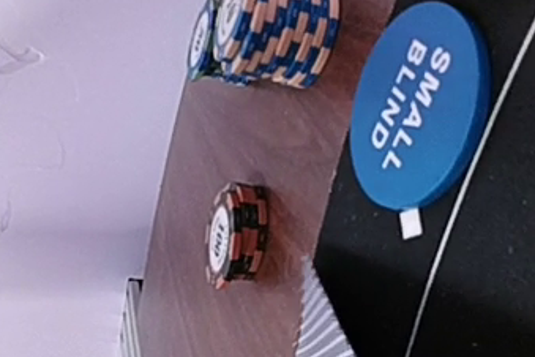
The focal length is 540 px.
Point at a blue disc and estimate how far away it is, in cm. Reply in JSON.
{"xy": [422, 101], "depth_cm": 11.6}
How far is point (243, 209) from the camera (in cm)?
20.2
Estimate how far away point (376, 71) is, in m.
0.134
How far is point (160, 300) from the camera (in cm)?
37.2
